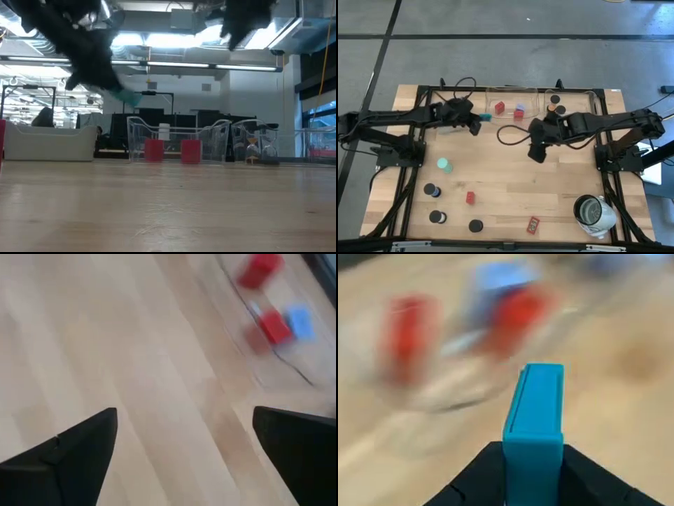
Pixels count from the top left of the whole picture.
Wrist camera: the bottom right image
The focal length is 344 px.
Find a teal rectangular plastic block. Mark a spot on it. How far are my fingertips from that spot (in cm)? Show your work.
Where the fingertips would meet: at (527, 458), depth ≈ 11.0 cm
Teal rectangular plastic block: at (533, 446), depth ≈ 8.8 cm
Forward = object depth − fingertip depth = 8.8 − 11.0 = -2.2 cm
Right of the fingertips ≈ 0.0 cm
Down from the fingertips ≈ -0.7 cm
Straight-line distance = √(forward² + right² + down²) = √((-2.2)² + 0.0² + (-0.7)²) = 2.3 cm
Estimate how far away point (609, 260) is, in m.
0.44
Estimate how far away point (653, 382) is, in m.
0.37
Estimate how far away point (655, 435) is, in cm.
33.9
